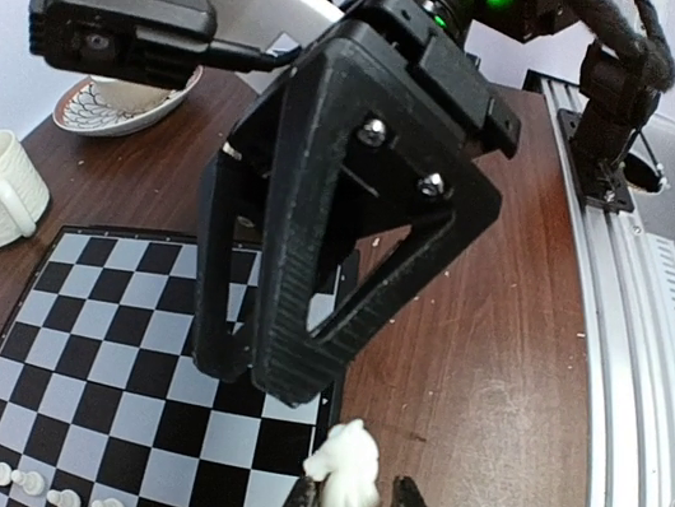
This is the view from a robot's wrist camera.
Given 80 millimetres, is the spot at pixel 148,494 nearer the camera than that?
No.
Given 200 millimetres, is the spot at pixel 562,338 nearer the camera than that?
No.
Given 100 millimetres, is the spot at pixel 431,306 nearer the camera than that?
No.
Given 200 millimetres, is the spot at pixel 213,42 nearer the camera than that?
Yes.
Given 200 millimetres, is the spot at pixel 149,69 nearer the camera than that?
Yes.
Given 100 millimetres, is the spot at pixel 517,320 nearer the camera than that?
No.
